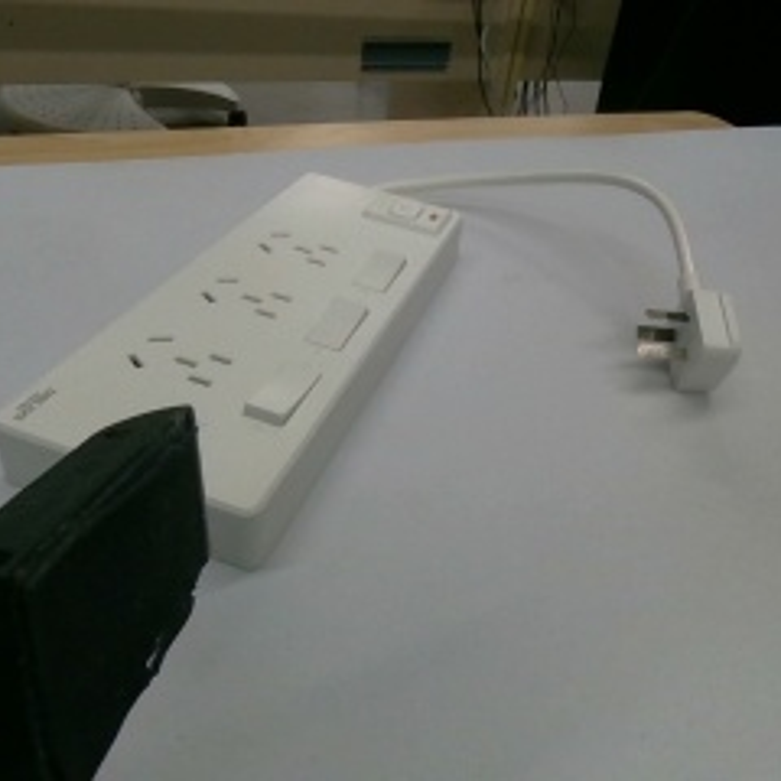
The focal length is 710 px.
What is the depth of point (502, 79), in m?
1.694
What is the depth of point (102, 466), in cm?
7.6
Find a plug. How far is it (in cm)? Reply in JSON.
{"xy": [688, 343], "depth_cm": 29.5}
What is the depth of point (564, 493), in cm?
24.8
